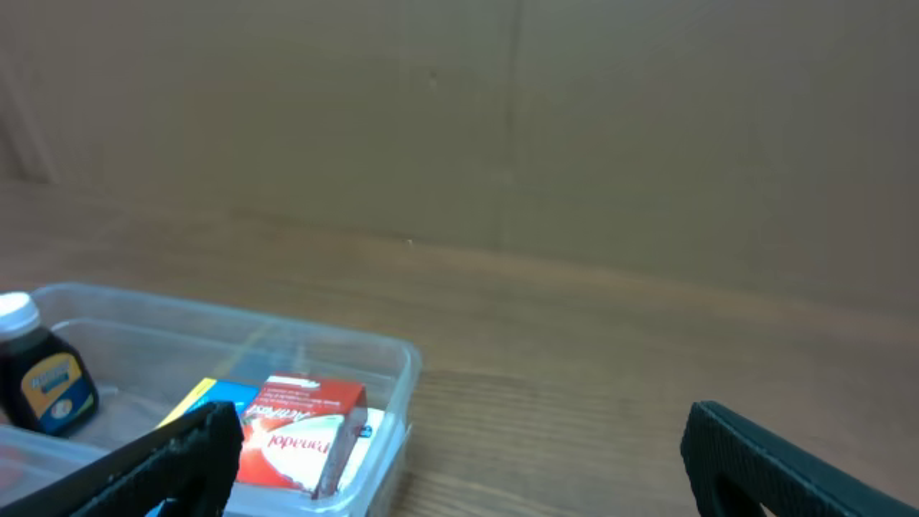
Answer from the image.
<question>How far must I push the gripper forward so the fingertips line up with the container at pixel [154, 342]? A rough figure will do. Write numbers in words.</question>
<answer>twenty-four centimetres</answer>
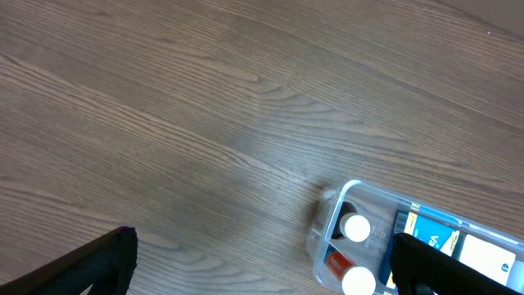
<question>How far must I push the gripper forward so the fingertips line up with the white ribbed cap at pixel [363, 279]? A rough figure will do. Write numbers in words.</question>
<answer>eleven centimetres</answer>
